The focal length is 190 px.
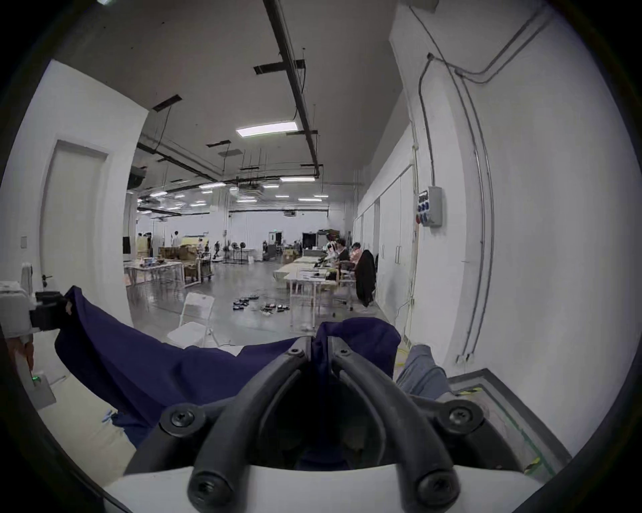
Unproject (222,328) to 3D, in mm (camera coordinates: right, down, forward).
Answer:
(-1453, 1046, 2451)

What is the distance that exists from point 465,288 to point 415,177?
1.489 meters

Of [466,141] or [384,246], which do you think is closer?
[466,141]

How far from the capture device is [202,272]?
502.6cm

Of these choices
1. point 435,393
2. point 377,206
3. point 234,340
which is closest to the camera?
point 435,393

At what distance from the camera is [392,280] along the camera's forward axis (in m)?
2.974

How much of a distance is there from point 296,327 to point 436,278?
2.021 metres

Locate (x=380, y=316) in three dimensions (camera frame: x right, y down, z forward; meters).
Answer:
(1.026, 1.024, 3.117)

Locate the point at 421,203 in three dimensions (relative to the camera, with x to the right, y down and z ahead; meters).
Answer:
(0.983, -0.534, 1.660)

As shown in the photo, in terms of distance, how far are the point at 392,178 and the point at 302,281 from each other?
2.281 m

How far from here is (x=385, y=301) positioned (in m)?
3.262

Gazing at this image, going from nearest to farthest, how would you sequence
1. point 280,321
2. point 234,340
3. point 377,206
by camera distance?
point 234,340 → point 280,321 → point 377,206

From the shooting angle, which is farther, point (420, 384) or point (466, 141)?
point (466, 141)

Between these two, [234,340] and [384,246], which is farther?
[384,246]

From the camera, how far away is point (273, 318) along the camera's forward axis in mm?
2946

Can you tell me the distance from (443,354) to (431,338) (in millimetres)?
256

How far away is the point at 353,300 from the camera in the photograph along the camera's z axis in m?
2.801

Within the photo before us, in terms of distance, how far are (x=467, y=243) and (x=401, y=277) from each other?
57.37 inches

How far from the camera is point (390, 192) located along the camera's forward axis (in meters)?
3.081

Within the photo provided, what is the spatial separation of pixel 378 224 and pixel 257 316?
10.757 feet

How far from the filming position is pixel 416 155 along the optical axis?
1940mm

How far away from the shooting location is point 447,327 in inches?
51.54

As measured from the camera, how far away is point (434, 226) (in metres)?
1.640
